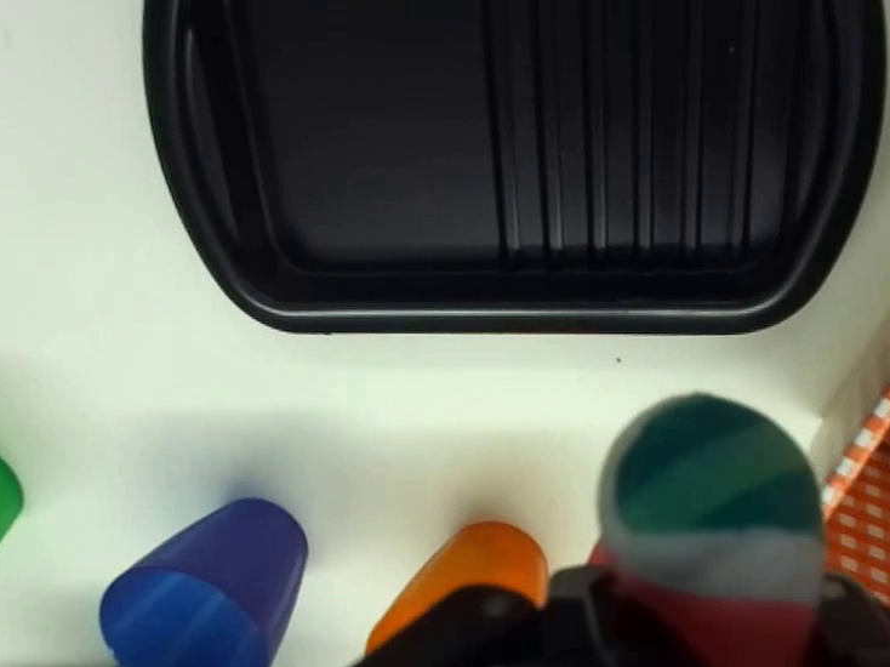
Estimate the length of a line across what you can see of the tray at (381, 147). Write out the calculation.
Physical size ~ 25.6 cm
Edge pixels: (161, 167), (873, 167)
Size in the image = 873 - 161 = 712 px
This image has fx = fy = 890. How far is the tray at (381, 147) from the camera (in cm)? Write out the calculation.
Distance from the camera = focal length * physical size / size in the image = 890 * 25.6 / 712 = 32.0 cm
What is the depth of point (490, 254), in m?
0.359
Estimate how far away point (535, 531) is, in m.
0.421
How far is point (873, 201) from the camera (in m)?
0.322
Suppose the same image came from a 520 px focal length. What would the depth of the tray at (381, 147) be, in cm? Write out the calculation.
Distance from the camera = focal length * physical size / size in the image = 520 * 25.6 / 712 = 18.7 cm
